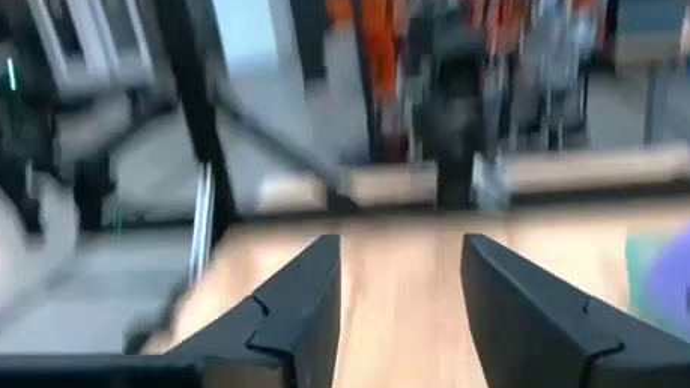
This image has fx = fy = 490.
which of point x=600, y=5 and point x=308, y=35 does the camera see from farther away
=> point x=308, y=35
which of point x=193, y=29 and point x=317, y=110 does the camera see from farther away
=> point x=317, y=110
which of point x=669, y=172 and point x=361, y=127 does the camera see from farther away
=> point x=361, y=127
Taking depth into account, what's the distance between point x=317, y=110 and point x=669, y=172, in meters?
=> 3.54 meters
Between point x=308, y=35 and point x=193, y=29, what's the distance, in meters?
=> 3.71 meters
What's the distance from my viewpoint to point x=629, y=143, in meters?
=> 2.76 meters
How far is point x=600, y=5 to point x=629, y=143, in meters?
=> 1.04 meters
